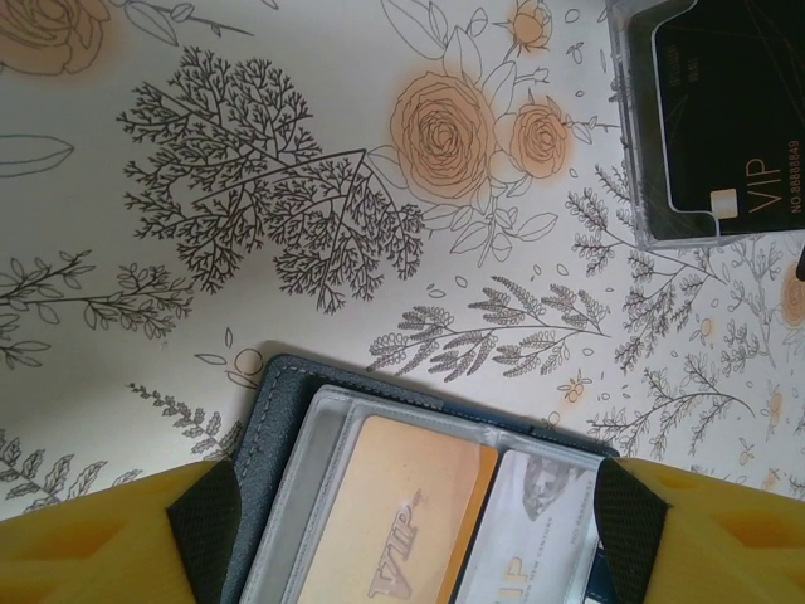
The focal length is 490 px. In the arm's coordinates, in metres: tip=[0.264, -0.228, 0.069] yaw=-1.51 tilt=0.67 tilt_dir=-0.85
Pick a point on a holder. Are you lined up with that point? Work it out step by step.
Holder: pixel (271, 415)
Where the gripper would land if lowered vertically: (327, 422)
Gap right in the image ≈ -0.014 m
Gap up in the image ≈ 0.003 m
Image right, in the arm's axes = (cos(yaw), sin(yaw)) = (cos(-1.51), sin(-1.51)) = (0.061, -0.998)
Image up, in the arm's axes = (-sin(yaw), cos(yaw)) = (0.998, 0.061)
Move = gap right * image right + gap up * image up = -0.014 * (0.061, -0.998) + 0.003 * (0.998, 0.061) = (0.002, 0.014) m
New position = tip + move = (0.264, -0.228) + (0.002, 0.014) = (0.266, -0.214) m
Length of the move = sqrt(0.002^2 + 0.014^2) = 0.014 m
Lined up (within 0.02 m)? 0.014 < 0.02, so yes
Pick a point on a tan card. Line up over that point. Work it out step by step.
Tan card: pixel (403, 516)
Where the gripper would land if lowered vertically: (327, 422)
Gap right in the image ≈ 0.023 m
Gap up in the image ≈ -0.033 m
Image right, in the arm's axes = (cos(yaw), sin(yaw)) = (cos(-1.51), sin(-1.51)) = (0.061, -0.998)
Image up, in the arm's axes = (-sin(yaw), cos(yaw)) = (0.998, 0.061)
Move = gap right * image right + gap up * image up = 0.023 * (0.061, -0.998) + (-0.033) * (0.998, 0.061) = (-0.032, -0.025) m
New position = tip + move = (0.264, -0.228) + (-0.032, -0.025) = (0.232, -0.253) m
Length of the move = sqrt((-0.032)^2 + (-0.025)^2) = 0.041 m
Already lined up (within 0.02 m)? 0.041 >= 0.02, so no
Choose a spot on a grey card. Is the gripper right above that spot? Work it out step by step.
Grey card: pixel (533, 529)
Where the gripper would land if lowered vertically: (327, 422)
Gap right in the image ≈ 0.078 m
Gap up in the image ≈ -0.054 m
Image right, in the arm's axes = (cos(yaw), sin(yaw)) = (cos(-1.51), sin(-1.51)) = (0.061, -0.998)
Image up, in the arm's axes = (-sin(yaw), cos(yaw)) = (0.998, 0.061)
Move = gap right * image right + gap up * image up = 0.078 * (0.061, -0.998) + (-0.054) * (0.998, 0.061) = (-0.049, -0.081) m
New position = tip + move = (0.264, -0.228) + (-0.049, -0.081) = (0.215, -0.309) m
Length of the move = sqrt((-0.049)^2 + (-0.081)^2) = 0.095 m
Lined up (within 0.02 m)? 0.095 >= 0.02, so no
